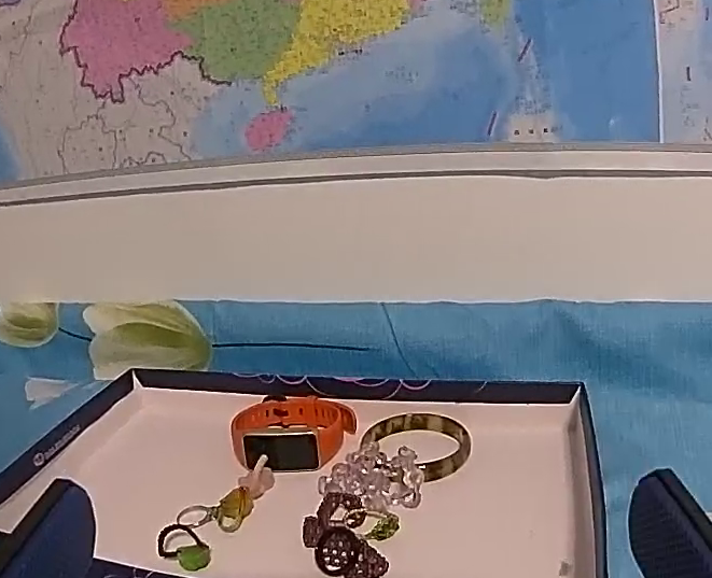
Question: Compare the depth of the spot at (444, 558) and the spot at (484, 310); which is closer to the camera? Reply in plain English.
Answer: The spot at (444, 558) is closer.

Question: Depth to the spot at (692, 169), please. Round it. Reply in plain English.
Answer: Roughly 40cm from the viewpoint.

Question: How far is the spot at (678, 305) from where the picture was taken? Round it. Reply in plain English.
Answer: Somewhere near 43cm.

Question: What depth does the camera see the spot at (379, 292) at? Round it. Reply in plain English.
Answer: It's about 49cm away.

Question: Find the distance between the spot at (52, 61) and the camera. Round it. Reply in plain English.
Answer: 50cm from the camera.

